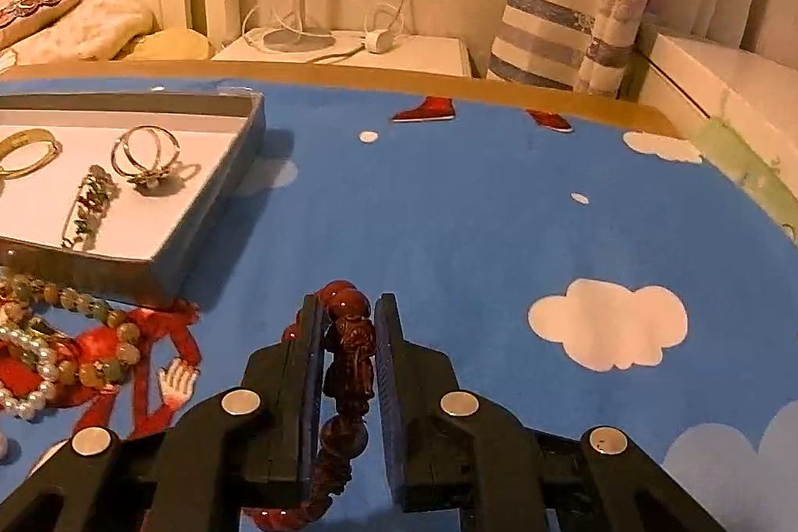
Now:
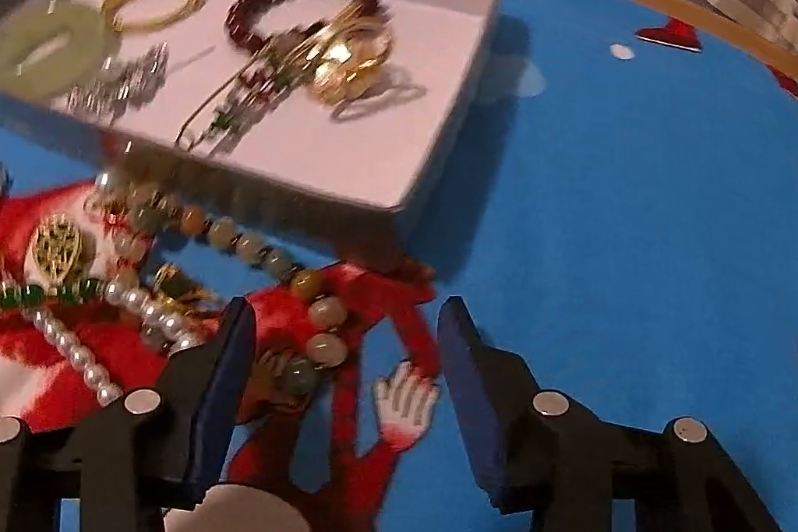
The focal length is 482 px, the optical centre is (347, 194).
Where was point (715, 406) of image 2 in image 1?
hidden
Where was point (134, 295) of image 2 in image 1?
[16, 333]
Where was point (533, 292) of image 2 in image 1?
[265, 308]
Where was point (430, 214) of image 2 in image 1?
[195, 269]
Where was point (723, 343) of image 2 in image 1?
[433, 323]
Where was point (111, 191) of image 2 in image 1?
[2, 280]
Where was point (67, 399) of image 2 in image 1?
out of view
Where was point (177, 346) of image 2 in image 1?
[41, 358]
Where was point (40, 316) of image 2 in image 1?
out of view
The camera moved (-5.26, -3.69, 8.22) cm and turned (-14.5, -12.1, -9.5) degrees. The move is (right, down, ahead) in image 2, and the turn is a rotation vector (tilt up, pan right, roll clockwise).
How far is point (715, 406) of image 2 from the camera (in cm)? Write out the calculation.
Match in image 1: hidden, so can't triangulate
Depth by eye ≈ 10.8 cm
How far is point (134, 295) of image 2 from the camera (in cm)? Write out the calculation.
Match in image 1: (16, 333)
Lens distortion: too large to triangulate
Depth by eye ≈ 12.5 cm
